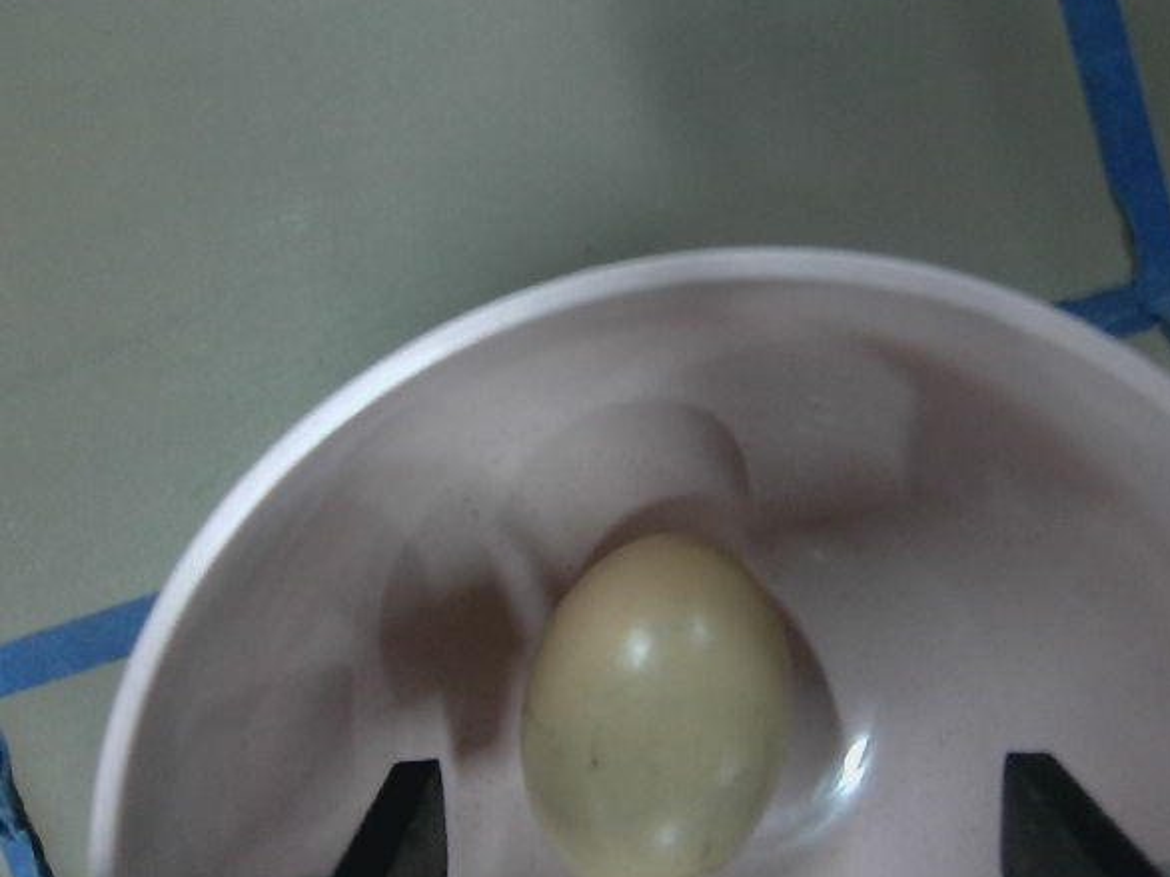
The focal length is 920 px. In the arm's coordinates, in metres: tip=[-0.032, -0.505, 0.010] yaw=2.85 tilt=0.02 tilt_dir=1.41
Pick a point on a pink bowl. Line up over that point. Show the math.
Pink bowl: pixel (959, 468)
Where the gripper would land: (715, 782)
Offset right in the image: about 0.044 m
Offset up in the image: about 0.053 m
Image right, in the arm's axes = (cos(yaw), sin(yaw)) = (cos(2.85), sin(2.85)) = (-0.958, 0.287)
Image up, in the arm's axes = (-sin(yaw), cos(yaw)) = (-0.287, -0.958)
Move = offset right * image right + offset up * image up = 0.044 * (-0.958, 0.287) + 0.053 * (-0.287, -0.958) = (-0.057, -0.038) m
Target = tip + move = (-0.032, -0.505) + (-0.057, -0.038) = (-0.089, -0.543) m
Distance to move = sqrt((-0.057)^2 + (-0.038)^2) = 0.069 m
Lined up to begin with (within 0.02 m)? 0.069 >= 0.02, so no
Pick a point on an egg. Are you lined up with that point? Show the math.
Egg: pixel (655, 712)
Where the gripper would land: (715, 782)
Offset right in the image: about -0.010 m
Offset up in the image: about 0.021 m
Image right, in the arm's axes = (cos(yaw), sin(yaw)) = (cos(2.85), sin(2.85)) = (-0.958, 0.287)
Image up, in the arm's axes = (-sin(yaw), cos(yaw)) = (-0.287, -0.958)
Move = offset right * image right + offset up * image up = -0.010 * (-0.958, 0.287) + 0.021 * (-0.287, -0.958) = (0.004, -0.023) m
Target = tip + move = (-0.032, -0.505) + (0.004, -0.023) = (-0.028, -0.528) m
Distance to move = sqrt(0.004^2 + (-0.023)^2) = 0.023 m
Lined up (within 0.02 m)? 0.023 >= 0.02, so no
